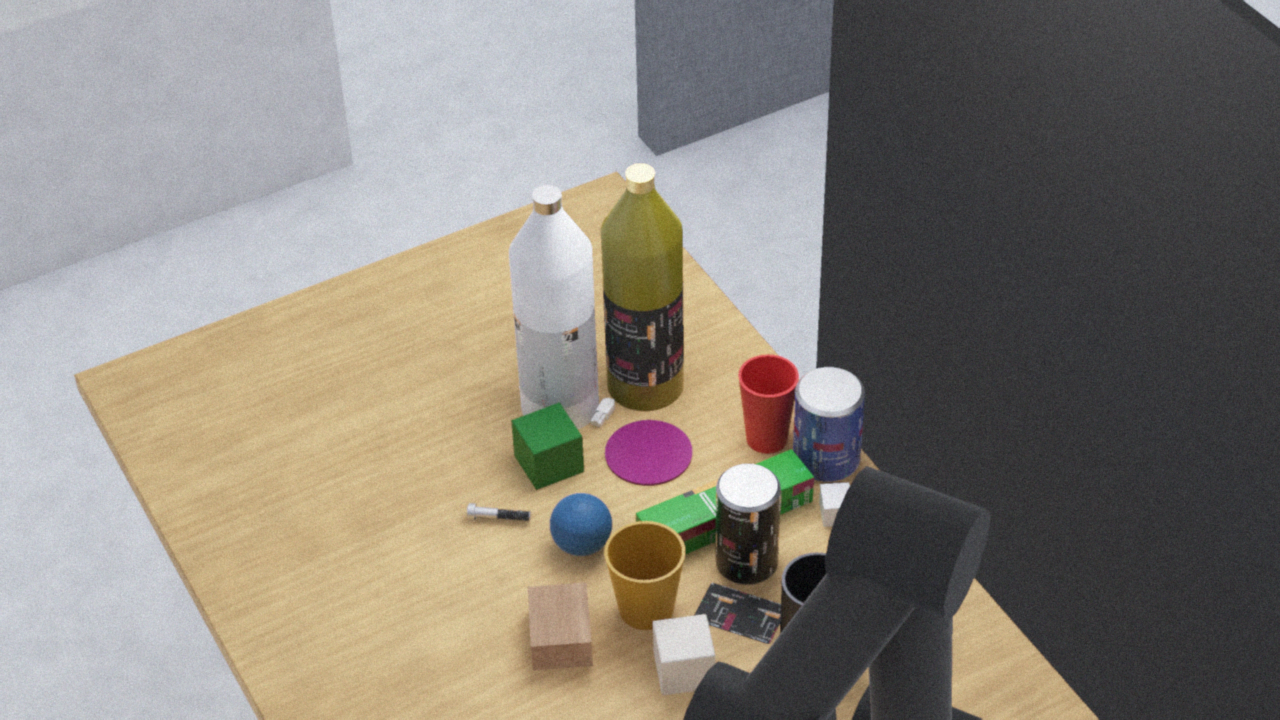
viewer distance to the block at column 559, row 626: 2.29 meters
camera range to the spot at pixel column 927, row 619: 1.82 meters
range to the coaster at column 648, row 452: 2.50 meters
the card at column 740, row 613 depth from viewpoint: 2.34 meters
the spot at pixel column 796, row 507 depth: 2.44 meters
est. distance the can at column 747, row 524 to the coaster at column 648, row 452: 0.24 meters
